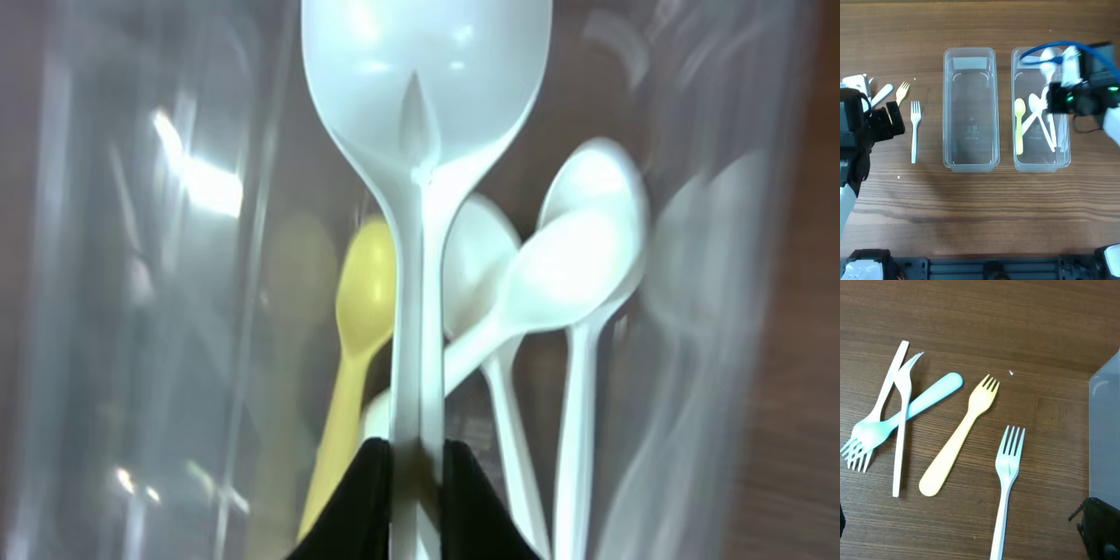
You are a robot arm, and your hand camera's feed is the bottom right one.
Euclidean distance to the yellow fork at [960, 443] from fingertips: 187mm
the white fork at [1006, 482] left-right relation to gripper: Right
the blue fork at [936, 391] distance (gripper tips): 213mm
